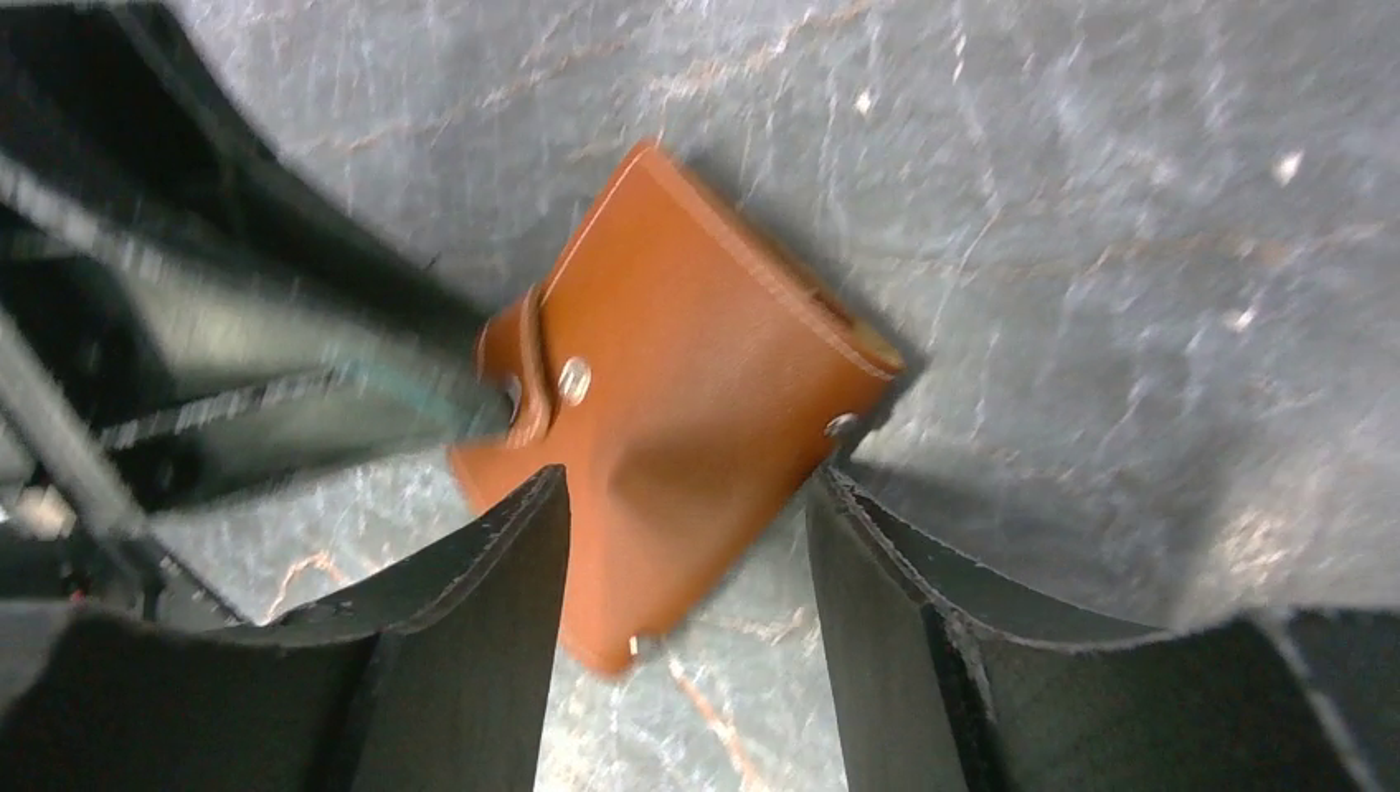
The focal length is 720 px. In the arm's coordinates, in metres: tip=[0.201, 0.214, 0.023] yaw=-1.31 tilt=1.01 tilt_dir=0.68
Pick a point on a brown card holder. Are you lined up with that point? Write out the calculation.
Brown card holder: at (692, 367)
Going straight down, the gripper lands at: (697, 477)
Gap right in the picture ≈ 0.000 m
Gap up in the picture ≈ 0.024 m
Picture right, in the arm's axes = (cos(yaw), sin(yaw)) = (cos(-1.31), sin(-1.31)) = (0.258, -0.966)
Picture up, in the arm's axes = (-sin(yaw), cos(yaw)) = (0.966, 0.258)
Move = gap right * picture right + gap up * picture up = 0.000 * (0.258, -0.966) + 0.024 * (0.966, 0.258) = (0.023, 0.006) m
Target = tip + move = (0.201, 0.214) + (0.023, 0.006) = (0.224, 0.220) m
Length of the move = sqrt(0.023^2 + 0.006^2) = 0.024 m
Lined up (within 0.02 m)? 0.024 >= 0.02, so no
